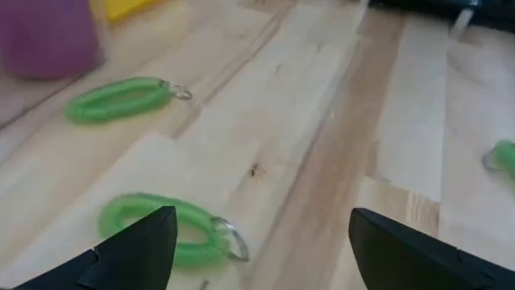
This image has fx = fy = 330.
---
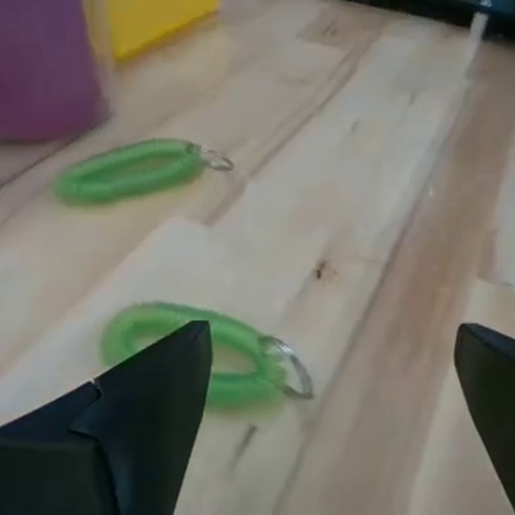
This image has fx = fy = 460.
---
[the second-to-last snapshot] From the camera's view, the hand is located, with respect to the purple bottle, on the right.
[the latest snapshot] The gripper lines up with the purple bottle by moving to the left.
